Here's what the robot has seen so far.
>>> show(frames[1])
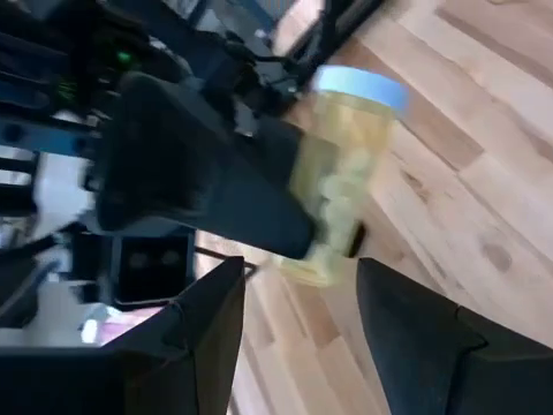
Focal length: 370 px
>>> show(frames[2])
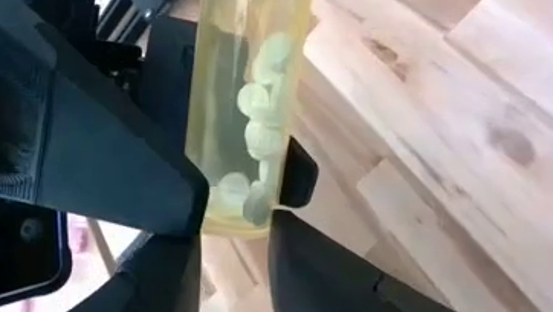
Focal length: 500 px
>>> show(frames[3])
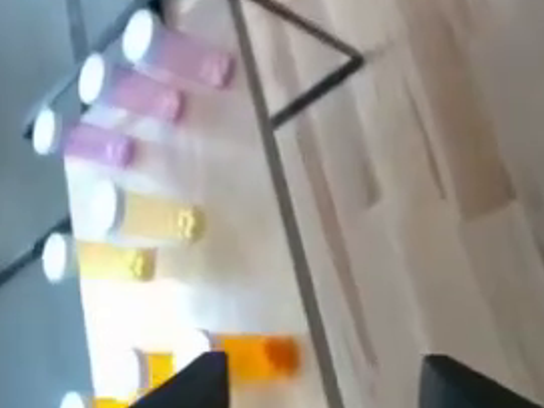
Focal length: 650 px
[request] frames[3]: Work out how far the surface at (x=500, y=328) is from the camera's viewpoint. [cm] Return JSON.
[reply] {"estimate_cm": 40.5}
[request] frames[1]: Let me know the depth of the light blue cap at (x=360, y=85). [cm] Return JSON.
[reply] {"estimate_cm": 10.0}
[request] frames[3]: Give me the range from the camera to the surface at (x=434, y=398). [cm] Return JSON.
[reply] {"estimate_cm": 9.5}
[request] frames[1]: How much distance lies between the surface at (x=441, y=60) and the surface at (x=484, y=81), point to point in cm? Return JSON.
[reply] {"estimate_cm": 6.8}
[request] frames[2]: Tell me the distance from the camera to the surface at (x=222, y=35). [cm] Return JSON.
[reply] {"estimate_cm": 10.0}
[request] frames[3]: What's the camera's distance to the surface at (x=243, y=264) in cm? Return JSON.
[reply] {"estimate_cm": 36.1}
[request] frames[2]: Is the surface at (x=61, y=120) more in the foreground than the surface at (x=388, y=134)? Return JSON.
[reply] {"estimate": true}
